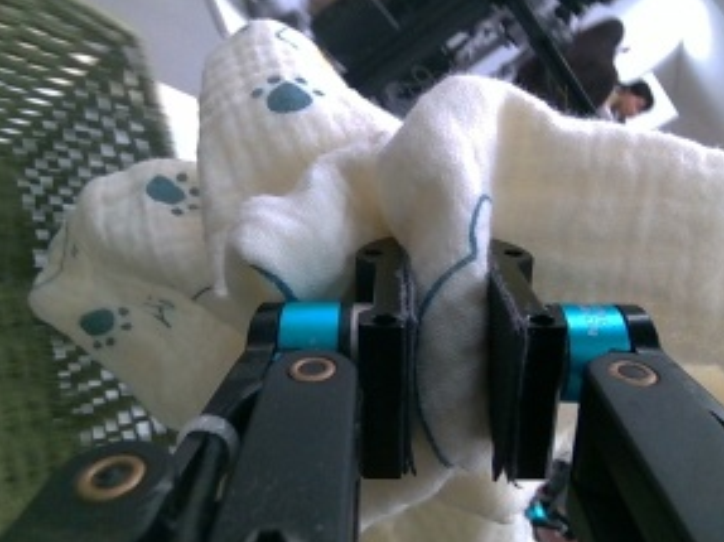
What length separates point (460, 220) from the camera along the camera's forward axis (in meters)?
0.091

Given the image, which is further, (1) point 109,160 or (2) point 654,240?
(1) point 109,160

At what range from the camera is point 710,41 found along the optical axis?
4.441 meters

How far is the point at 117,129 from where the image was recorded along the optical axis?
0.284 metres

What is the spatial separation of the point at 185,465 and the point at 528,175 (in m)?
0.083

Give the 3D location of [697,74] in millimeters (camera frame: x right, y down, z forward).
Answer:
(2877, -1687, 4505)

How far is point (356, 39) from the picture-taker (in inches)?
109.04

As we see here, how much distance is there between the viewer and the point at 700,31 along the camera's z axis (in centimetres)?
442.9

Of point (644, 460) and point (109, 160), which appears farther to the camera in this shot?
point (109, 160)

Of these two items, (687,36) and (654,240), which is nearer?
(654,240)

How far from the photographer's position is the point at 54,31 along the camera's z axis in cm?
27.1

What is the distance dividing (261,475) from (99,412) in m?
0.246

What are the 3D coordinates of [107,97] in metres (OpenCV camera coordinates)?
(-0.134, -0.092, 0.291)

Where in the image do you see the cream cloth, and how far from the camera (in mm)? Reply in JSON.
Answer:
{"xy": [631, 228], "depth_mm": 106}

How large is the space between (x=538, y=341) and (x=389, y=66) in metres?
1.585

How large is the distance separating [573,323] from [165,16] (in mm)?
2233

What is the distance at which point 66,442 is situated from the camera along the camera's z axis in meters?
0.272

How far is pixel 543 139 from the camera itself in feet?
0.352
